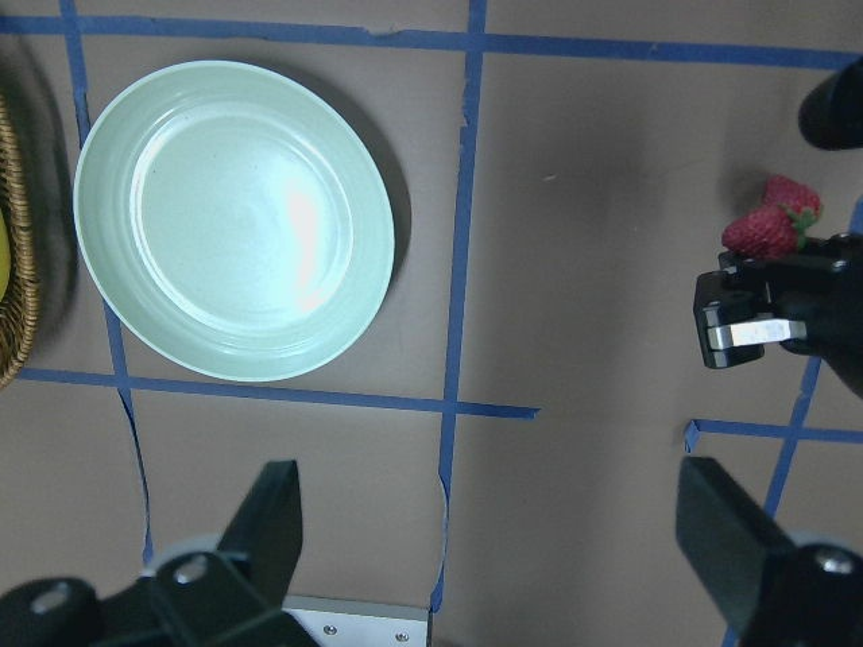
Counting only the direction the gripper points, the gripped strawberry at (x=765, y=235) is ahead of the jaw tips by 162 millimeters.
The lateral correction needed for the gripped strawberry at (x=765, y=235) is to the right.
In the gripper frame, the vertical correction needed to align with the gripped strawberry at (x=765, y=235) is 49 millimeters up.
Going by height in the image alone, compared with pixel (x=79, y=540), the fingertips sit higher.
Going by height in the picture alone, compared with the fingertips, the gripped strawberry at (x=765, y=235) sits higher.
